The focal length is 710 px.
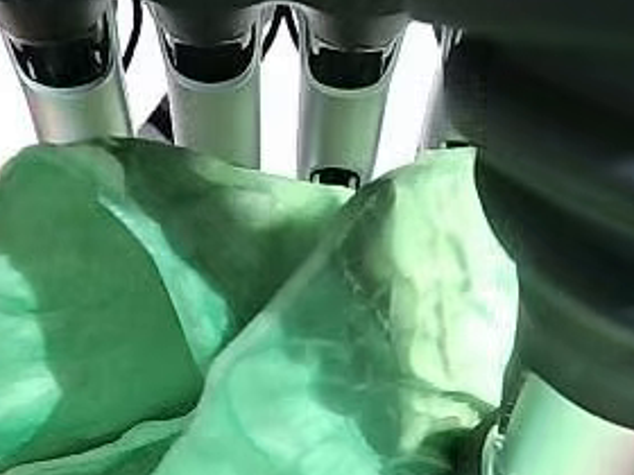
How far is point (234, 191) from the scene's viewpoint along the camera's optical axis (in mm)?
123

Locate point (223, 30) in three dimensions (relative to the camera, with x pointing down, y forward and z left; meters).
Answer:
(-0.033, 0.125, 0.016)

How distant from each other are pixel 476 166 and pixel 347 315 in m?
0.043

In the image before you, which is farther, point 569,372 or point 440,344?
point 440,344

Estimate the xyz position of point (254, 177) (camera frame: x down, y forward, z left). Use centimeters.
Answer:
(-1.0, 12.8, 1.1)

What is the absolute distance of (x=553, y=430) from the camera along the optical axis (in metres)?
0.079

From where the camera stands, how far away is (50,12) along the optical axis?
0.346ft

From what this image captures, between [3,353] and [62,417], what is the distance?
0.058 feet

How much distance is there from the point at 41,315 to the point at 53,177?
0.079 feet

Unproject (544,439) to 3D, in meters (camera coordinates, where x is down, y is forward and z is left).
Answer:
(0.024, 0.082, -0.027)

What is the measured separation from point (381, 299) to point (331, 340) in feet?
0.035

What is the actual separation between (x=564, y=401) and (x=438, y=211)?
1.88 inches

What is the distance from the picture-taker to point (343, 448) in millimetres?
105

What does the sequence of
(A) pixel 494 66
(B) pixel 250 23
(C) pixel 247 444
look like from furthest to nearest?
(B) pixel 250 23, (C) pixel 247 444, (A) pixel 494 66

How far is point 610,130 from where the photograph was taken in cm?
5.6

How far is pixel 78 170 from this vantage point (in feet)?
0.404

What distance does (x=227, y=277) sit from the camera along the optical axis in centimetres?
11.8

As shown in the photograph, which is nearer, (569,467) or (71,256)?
(569,467)

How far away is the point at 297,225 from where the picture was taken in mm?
123

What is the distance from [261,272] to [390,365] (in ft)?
0.088

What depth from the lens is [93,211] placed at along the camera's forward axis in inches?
4.84

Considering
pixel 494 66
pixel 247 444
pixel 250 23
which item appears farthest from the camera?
pixel 250 23
